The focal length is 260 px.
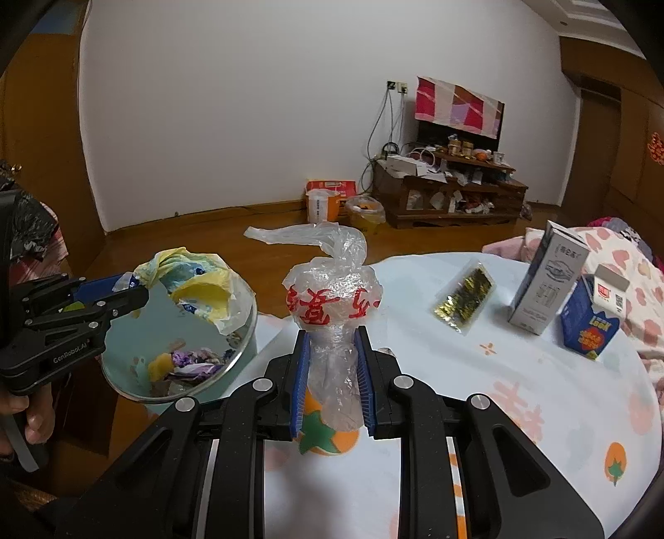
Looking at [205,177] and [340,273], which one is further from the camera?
[205,177]

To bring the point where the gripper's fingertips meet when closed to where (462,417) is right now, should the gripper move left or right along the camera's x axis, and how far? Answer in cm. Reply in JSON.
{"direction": "right", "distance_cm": 4.0}

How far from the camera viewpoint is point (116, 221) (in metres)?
1.62

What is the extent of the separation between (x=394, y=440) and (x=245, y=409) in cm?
15.1

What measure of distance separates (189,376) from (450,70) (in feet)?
8.27

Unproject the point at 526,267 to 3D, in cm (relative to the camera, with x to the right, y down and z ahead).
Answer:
(33.7, -0.8, 34.0)

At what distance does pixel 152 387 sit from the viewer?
278 mm

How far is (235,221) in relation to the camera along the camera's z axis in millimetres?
1829

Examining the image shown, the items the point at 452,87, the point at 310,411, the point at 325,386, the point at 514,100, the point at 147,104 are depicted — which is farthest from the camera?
the point at 514,100

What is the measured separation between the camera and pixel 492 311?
0.885ft

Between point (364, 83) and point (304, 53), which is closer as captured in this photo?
point (304, 53)

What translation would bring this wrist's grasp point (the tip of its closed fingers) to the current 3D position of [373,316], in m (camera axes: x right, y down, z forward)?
(0.022, -0.014, 0.001)

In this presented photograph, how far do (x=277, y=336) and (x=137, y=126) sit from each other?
2.05m

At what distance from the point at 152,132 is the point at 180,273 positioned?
77.10 inches

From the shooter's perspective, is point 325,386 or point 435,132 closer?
point 325,386

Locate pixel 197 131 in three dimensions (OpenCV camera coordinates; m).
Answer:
(-0.936, -1.006, 1.457)

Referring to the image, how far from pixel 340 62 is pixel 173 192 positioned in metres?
1.59

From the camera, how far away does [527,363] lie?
0.664 feet

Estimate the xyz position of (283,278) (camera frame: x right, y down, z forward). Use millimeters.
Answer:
(-233, 32, 1318)

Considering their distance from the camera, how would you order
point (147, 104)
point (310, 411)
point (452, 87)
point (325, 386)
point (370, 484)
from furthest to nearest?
1. point (452, 87)
2. point (147, 104)
3. point (310, 411)
4. point (370, 484)
5. point (325, 386)

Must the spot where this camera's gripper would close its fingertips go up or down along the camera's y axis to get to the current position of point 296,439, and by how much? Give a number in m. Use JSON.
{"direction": "down", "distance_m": 0.086}

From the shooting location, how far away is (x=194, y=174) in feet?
5.39

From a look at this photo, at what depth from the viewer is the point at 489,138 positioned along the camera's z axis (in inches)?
68.02

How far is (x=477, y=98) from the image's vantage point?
149.5cm

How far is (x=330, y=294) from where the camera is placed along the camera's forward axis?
4.93 inches

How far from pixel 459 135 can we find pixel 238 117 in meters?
1.72

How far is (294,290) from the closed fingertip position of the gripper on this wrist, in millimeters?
33
